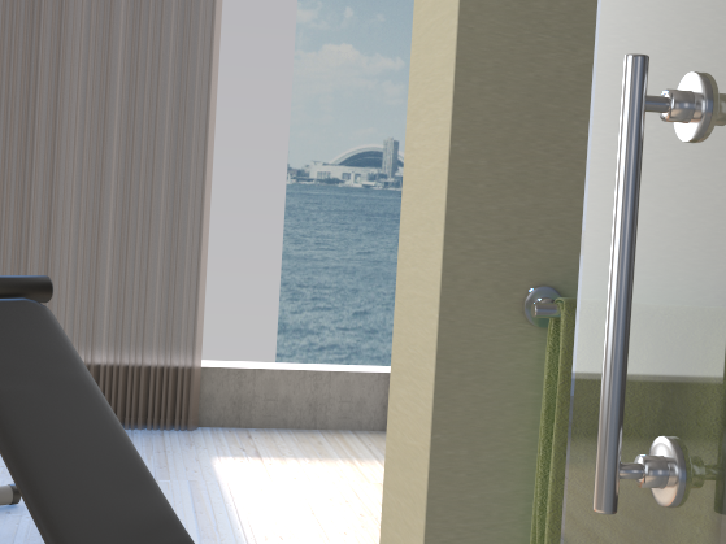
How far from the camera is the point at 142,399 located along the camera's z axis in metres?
4.84

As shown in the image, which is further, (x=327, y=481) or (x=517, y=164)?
(x=327, y=481)

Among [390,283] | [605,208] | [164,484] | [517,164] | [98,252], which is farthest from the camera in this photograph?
[390,283]

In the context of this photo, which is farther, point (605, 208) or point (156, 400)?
point (156, 400)

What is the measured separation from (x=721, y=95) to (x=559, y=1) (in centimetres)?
54

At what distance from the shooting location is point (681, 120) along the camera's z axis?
74 centimetres

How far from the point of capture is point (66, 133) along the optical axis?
4687 mm

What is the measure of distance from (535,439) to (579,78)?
0.40 m

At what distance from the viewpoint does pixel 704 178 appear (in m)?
0.74

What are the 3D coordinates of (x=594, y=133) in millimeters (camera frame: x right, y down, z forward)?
(183, -110, 911)

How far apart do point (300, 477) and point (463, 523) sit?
305cm

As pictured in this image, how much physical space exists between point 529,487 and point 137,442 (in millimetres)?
3559

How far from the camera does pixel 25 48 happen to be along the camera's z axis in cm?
462

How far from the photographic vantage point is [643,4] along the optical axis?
0.83 meters

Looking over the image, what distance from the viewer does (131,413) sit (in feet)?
15.9

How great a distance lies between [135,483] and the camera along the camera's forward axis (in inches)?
113

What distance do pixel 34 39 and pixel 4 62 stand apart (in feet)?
0.50

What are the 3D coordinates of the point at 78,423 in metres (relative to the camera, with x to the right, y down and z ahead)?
(-0.73, 0.39, 2.97)

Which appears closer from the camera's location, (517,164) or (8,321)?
(517,164)

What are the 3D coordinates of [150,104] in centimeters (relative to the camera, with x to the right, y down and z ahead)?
(-88, -70, 474)

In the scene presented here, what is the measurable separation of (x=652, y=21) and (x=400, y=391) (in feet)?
2.19

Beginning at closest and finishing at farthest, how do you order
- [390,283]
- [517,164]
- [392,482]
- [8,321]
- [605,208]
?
[605,208] < [517,164] < [392,482] < [8,321] < [390,283]

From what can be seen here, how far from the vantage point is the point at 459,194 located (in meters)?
1.23
